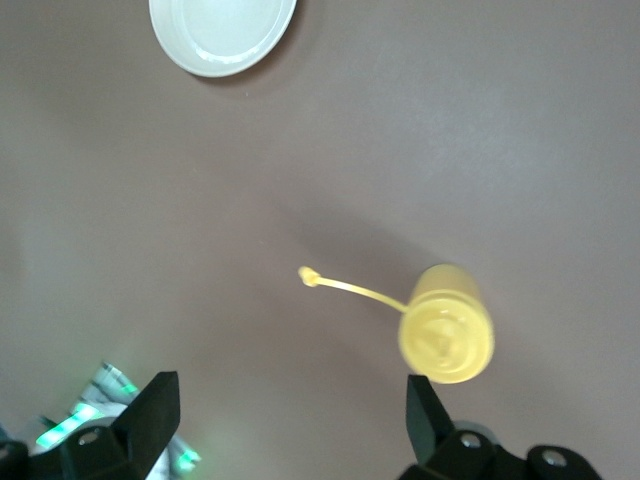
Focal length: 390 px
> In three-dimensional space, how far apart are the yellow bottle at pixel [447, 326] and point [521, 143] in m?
0.233 m
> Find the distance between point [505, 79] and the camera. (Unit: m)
0.385 m
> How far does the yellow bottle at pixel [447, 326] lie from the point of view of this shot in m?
0.257 m
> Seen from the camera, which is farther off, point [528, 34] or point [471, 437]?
Point [528, 34]
